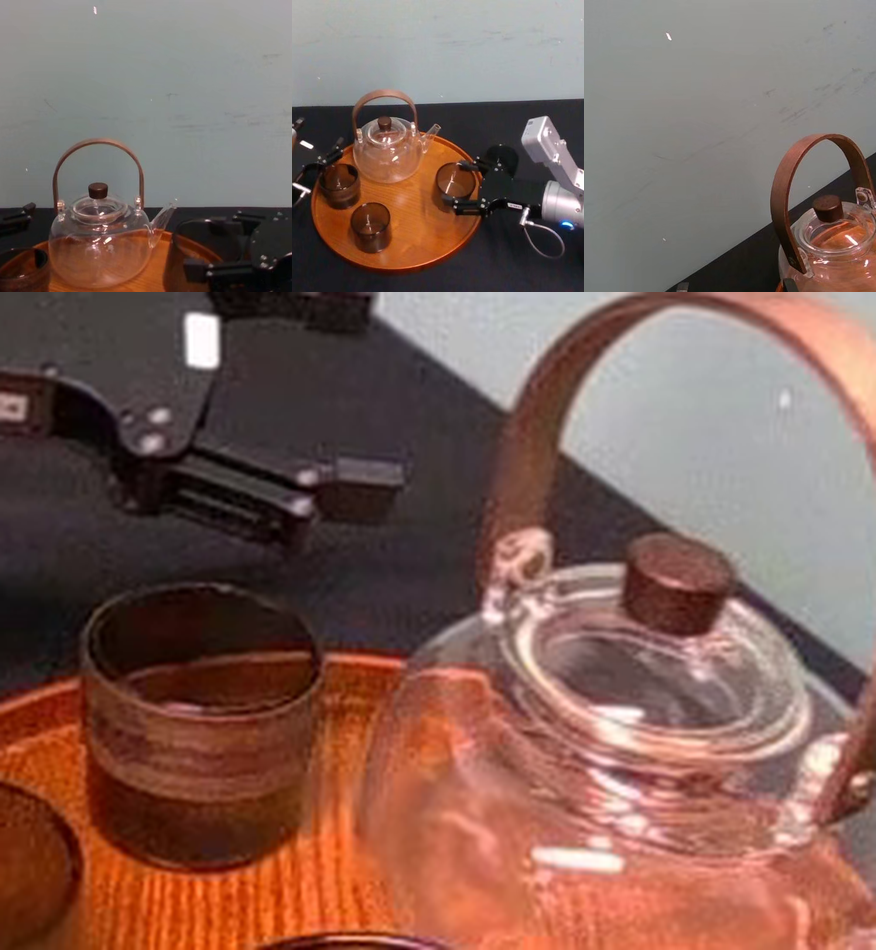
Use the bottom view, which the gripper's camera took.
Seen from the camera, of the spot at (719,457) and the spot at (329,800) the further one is the spot at (719,457).
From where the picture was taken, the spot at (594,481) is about 0.679 meters away.
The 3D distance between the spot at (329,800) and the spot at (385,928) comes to 0.072 meters.
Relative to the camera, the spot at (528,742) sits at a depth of 0.334 meters.
